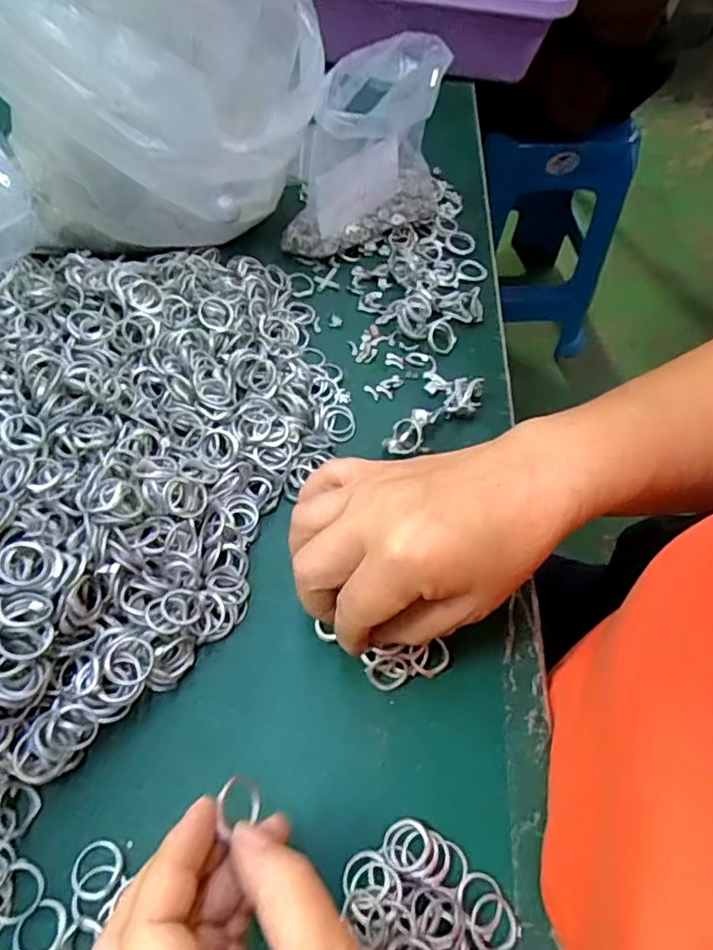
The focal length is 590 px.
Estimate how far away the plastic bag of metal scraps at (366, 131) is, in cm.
41.9
